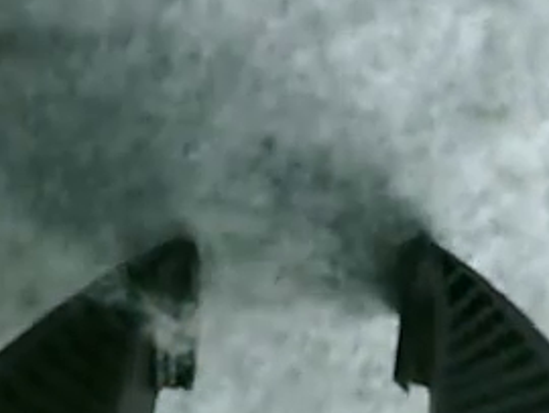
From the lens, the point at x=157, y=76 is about 4.6in away.
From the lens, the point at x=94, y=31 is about 4.5in away.
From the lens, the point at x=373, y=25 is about 4.5in away.
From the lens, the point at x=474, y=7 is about 4.5in away.
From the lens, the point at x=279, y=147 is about 4.7in away.
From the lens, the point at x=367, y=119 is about 4.6in away.
